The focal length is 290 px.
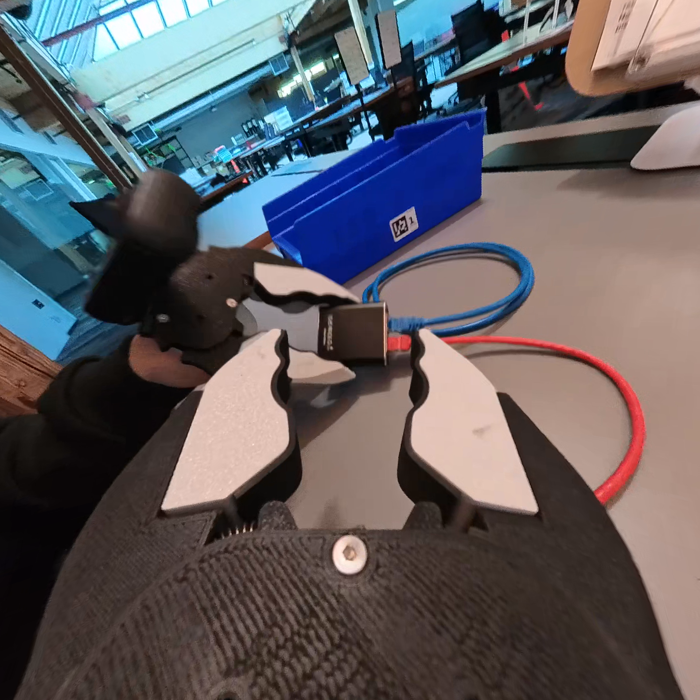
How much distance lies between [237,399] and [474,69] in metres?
2.26

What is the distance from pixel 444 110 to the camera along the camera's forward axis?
4864 millimetres

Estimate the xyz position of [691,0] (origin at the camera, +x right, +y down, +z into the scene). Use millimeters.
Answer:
(262, -268, 225)

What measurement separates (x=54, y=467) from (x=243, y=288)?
0.21 meters

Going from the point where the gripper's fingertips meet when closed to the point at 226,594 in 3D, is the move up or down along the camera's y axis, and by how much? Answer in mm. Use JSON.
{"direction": "down", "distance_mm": 46}

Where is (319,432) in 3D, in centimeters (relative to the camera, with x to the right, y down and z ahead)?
(-2.5, 6.7, 23.8)

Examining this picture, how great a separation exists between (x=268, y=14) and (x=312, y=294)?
7449mm

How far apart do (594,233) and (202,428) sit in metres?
0.36

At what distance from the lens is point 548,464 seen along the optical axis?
6.9cm

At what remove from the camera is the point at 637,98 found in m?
1.69

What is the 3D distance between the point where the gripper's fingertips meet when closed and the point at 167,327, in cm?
12.0

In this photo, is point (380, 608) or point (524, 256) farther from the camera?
point (524, 256)

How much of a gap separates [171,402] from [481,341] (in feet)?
0.84

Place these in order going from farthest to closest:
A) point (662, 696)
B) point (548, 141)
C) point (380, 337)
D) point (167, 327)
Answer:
point (548, 141) > point (380, 337) > point (167, 327) > point (662, 696)

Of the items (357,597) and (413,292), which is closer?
(357,597)

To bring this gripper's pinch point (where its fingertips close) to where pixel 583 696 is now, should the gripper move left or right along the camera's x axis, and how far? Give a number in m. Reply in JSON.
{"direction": "right", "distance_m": 0.029}

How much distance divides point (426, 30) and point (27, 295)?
6893 millimetres

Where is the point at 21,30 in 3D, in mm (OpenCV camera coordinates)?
(-3915, -3807, 3503)

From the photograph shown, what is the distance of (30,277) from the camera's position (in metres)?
4.04

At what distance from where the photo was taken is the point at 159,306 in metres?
0.18

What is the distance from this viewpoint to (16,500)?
22.8 centimetres

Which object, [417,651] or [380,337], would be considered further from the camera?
[380,337]

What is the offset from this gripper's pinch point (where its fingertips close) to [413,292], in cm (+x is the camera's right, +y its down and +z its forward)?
(7.1, -5.5, 18.1)

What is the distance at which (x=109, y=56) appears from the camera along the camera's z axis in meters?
4.73

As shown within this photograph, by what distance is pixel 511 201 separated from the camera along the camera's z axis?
0.39 m

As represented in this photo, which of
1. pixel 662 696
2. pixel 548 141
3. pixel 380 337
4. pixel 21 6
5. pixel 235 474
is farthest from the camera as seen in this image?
pixel 21 6

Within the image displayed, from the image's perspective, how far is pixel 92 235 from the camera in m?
4.76
